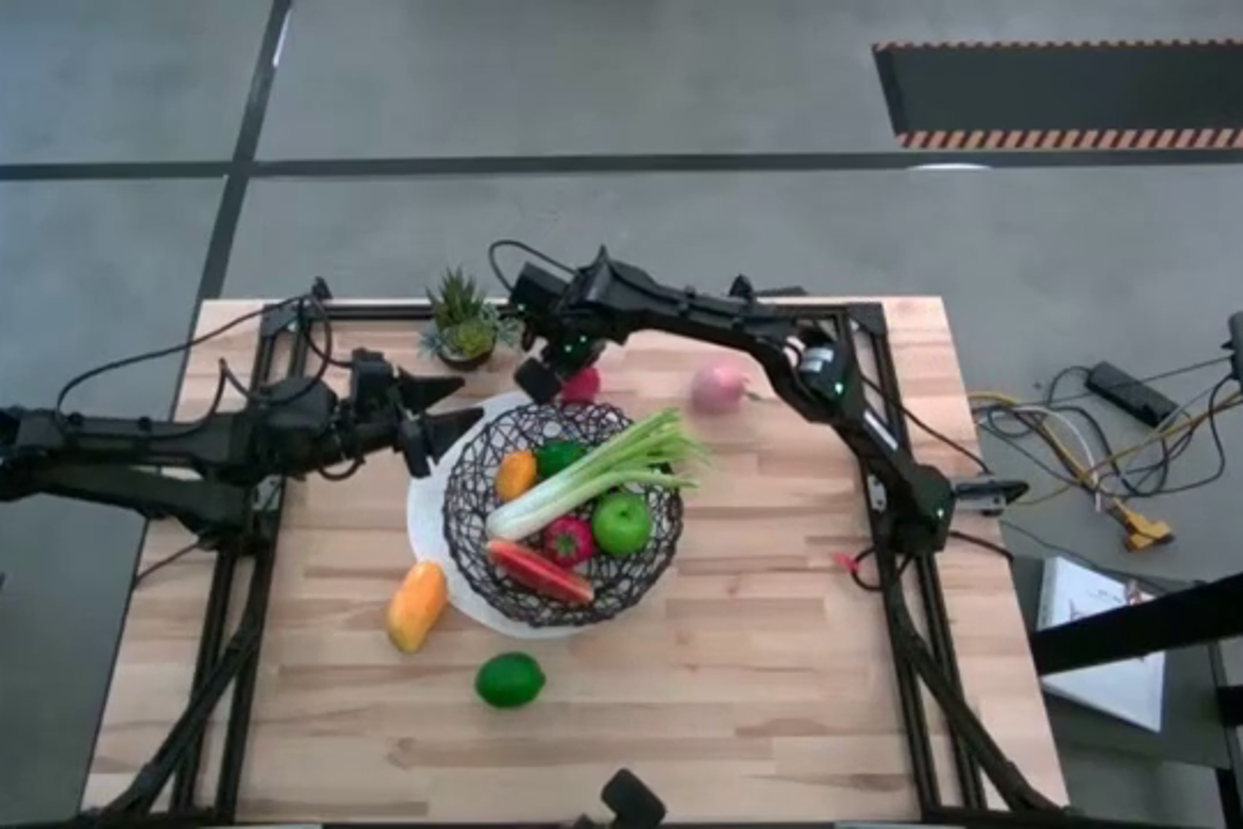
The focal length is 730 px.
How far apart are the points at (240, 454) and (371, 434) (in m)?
0.133
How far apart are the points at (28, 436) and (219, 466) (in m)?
0.174
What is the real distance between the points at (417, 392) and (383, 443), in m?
0.090
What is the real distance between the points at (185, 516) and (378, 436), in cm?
30.1
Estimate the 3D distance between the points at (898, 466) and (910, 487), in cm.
4.2
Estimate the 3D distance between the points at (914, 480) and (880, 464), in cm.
7.5
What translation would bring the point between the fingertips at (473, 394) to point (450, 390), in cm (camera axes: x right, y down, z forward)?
-3.1, -0.6, 2.9
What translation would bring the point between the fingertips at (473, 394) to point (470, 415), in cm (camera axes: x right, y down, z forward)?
0.2, 2.4, -4.1
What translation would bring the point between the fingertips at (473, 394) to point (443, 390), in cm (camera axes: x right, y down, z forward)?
-3.8, -0.6, 2.7
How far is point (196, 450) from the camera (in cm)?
74.9
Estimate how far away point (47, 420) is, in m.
0.713
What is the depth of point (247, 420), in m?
0.774
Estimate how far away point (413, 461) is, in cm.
74.4
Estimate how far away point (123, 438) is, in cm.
73.2
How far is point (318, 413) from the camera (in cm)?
70.9
